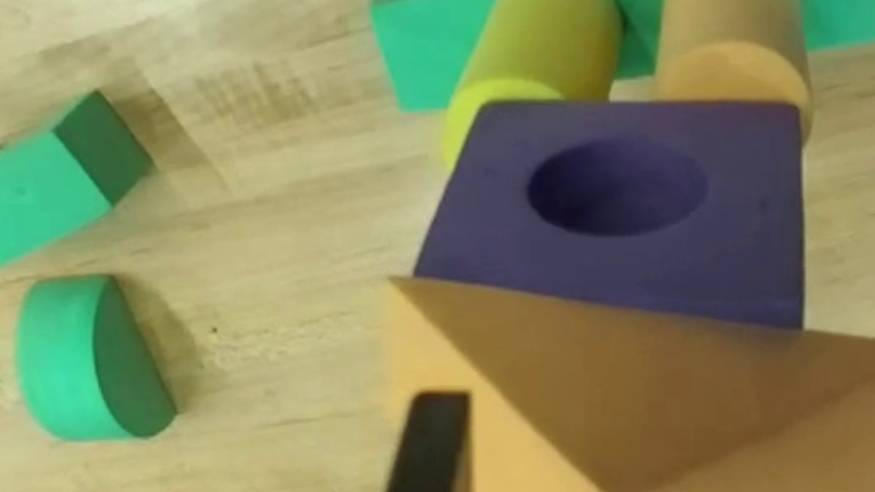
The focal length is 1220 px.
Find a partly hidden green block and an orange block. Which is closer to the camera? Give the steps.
Partly hidden green block: at (45, 182), depth ≈ 45.7 cm
Orange block: at (690, 441), depth ≈ 19.7 cm
Comparison: 19.7 < 45.7
Answer: orange block
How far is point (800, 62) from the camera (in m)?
0.284
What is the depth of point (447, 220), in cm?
24.5
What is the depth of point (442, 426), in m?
0.142
